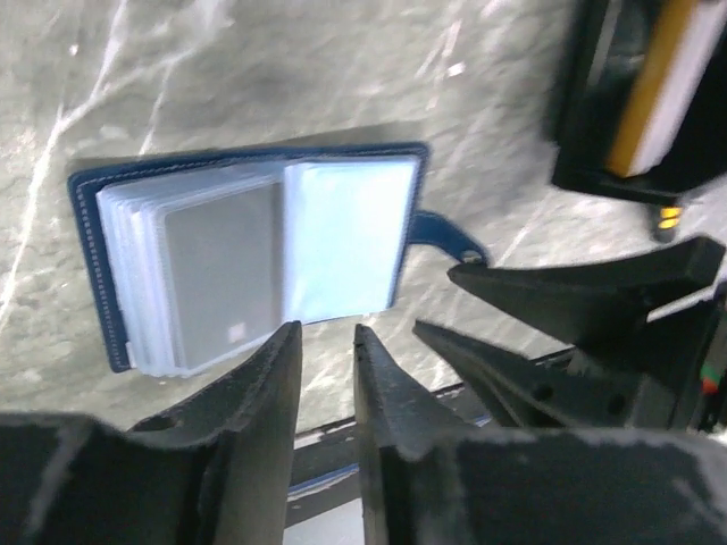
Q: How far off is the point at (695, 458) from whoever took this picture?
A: 0.033m.
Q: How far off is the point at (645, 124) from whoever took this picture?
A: 0.252m.
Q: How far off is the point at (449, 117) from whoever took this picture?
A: 0.255m.
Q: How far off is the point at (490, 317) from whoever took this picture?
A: 0.398m.
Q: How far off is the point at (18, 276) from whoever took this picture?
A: 0.184m.
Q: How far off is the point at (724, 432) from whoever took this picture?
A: 0.161m.
